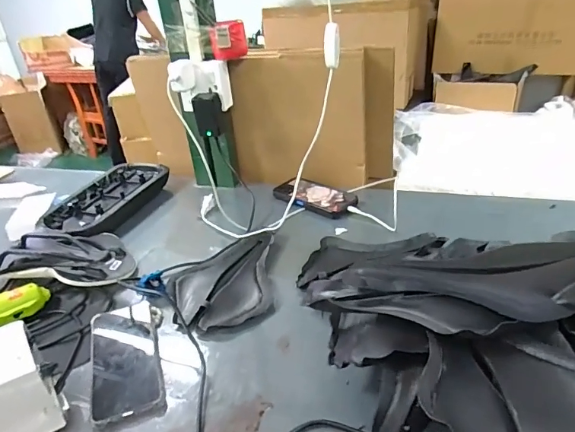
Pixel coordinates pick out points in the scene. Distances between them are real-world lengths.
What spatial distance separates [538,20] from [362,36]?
3.037 ft

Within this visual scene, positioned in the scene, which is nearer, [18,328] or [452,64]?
[18,328]

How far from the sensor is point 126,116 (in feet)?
6.316

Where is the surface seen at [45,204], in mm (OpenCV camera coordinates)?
(-510, -23, 897)

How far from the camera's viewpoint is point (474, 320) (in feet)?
1.221

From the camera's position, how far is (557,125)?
2.193 m

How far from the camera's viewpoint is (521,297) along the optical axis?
364 mm

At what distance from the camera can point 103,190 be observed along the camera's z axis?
911 mm

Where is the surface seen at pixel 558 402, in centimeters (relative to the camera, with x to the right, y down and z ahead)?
(19.9, 13.7, 31.2)

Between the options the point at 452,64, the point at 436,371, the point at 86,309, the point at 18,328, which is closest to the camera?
the point at 436,371

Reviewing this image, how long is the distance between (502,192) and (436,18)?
3.742ft

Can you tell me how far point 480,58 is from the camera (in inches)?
95.86

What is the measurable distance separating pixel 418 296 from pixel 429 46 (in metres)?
2.480

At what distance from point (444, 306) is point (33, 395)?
16.23 inches

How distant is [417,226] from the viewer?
28.59 inches

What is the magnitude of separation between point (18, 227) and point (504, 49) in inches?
99.98

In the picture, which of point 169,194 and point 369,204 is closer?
point 369,204

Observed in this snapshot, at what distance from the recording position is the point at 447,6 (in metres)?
2.365

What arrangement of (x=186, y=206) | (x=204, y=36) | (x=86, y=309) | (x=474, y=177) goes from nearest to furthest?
(x=86, y=309)
(x=204, y=36)
(x=186, y=206)
(x=474, y=177)

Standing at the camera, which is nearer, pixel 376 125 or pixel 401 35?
pixel 376 125

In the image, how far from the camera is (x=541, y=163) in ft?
6.793

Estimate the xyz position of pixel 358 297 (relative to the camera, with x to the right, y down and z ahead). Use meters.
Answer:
(0.078, 0.090, 0.468)

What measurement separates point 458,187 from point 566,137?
679 mm
